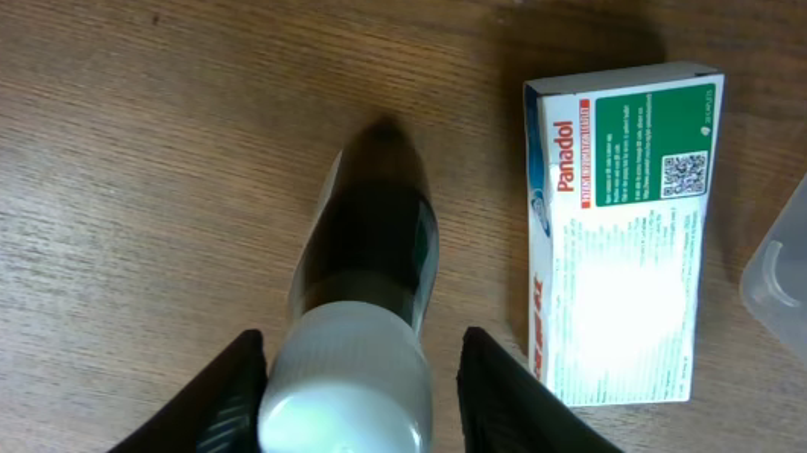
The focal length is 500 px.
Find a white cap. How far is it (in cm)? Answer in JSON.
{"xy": [347, 392], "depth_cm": 7.6}
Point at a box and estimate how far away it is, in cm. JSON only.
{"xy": [620, 125], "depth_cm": 14.3}
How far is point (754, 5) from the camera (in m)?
0.16
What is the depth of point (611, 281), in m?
0.16
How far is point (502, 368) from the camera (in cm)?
7.6
